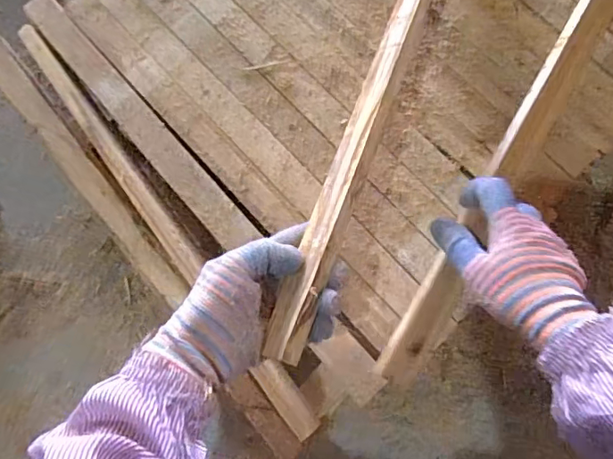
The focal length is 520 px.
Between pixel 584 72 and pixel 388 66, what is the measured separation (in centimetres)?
19.8

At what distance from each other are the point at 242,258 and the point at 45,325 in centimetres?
32.1

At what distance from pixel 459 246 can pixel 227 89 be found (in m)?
0.280

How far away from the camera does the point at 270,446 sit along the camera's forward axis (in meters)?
0.510

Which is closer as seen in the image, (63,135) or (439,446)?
(439,446)

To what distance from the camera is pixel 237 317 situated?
1.158ft

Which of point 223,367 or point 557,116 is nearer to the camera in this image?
point 223,367

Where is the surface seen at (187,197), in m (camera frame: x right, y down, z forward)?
(-0.109, -0.031, 0.504)

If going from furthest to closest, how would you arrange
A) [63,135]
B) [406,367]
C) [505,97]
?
[63,135], [505,97], [406,367]

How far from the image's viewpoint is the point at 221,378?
0.357 metres

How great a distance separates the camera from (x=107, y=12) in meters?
0.562

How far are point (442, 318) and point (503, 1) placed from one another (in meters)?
0.324

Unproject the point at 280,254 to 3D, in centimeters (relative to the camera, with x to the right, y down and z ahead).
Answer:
(-1.7, 1.7, 37.8)

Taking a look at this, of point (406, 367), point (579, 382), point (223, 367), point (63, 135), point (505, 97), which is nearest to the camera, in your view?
point (579, 382)

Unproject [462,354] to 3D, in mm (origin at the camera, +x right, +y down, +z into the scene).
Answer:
(153, 121, 497)

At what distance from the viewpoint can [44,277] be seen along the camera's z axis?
58.1 cm

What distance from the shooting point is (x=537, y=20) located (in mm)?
489

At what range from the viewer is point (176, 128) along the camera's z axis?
0.520m

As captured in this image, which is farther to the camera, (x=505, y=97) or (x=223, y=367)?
(x=505, y=97)

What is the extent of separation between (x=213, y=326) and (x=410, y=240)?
0.202 metres

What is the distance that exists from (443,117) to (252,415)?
33.6cm

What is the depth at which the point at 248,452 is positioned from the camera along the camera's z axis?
1.670 feet

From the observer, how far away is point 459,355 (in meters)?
0.497
